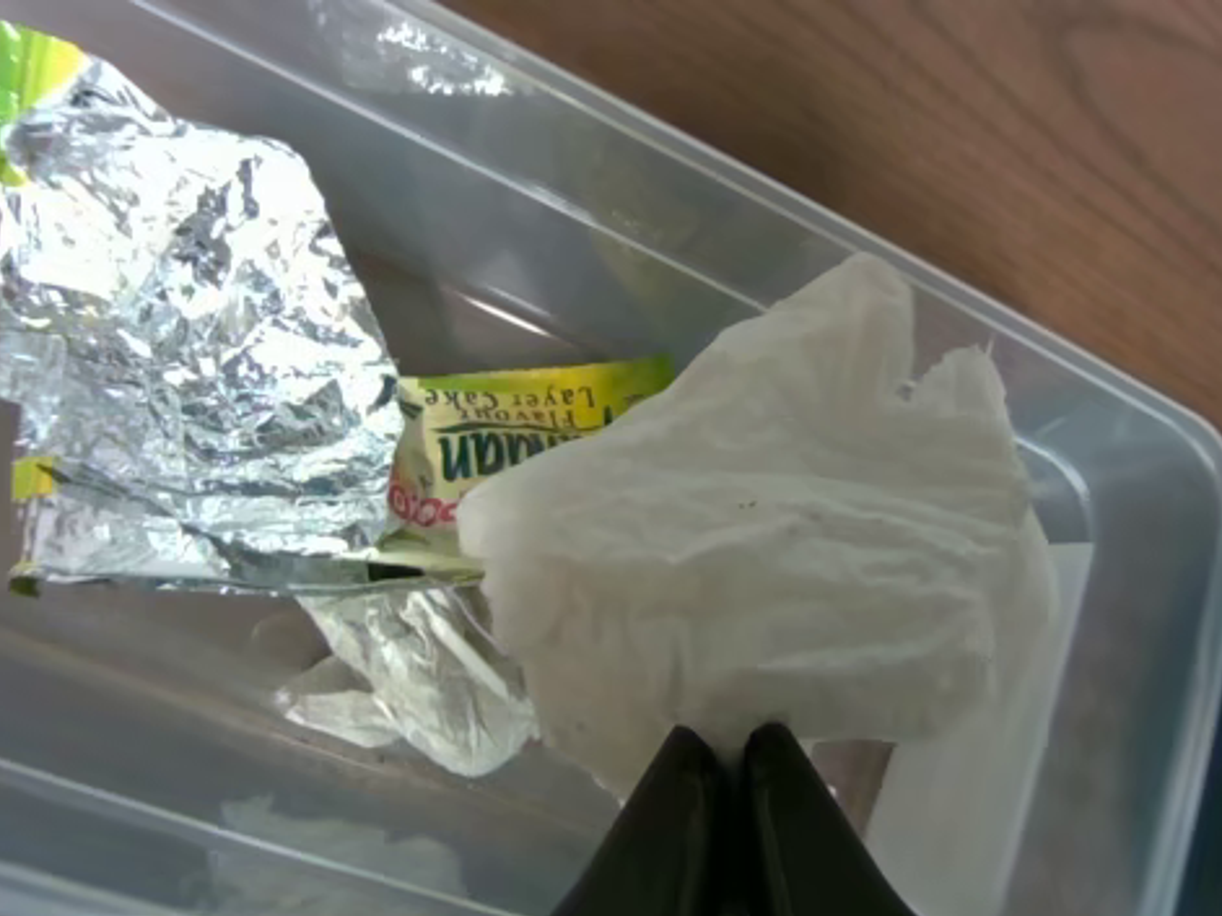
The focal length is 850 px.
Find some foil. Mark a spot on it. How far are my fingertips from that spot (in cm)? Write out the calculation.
Where the fingertips would meet: pixel (714, 767), depth ≈ 9.5 cm
Foil: pixel (193, 367), depth ≈ 15.7 cm
Ahead = object depth − fingertip depth = 15.7 − 9.5 = 6.2 cm
Right of the fingertips ≈ -9.8 cm
Down from the fingertips ≈ -5.3 cm
Total distance = √(ahead² + right² + down²) = √(6.2² + (-9.8)² + (-5.3)²) = 12.8 cm
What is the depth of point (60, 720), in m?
0.181
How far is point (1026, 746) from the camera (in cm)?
18.1
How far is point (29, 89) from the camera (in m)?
0.145
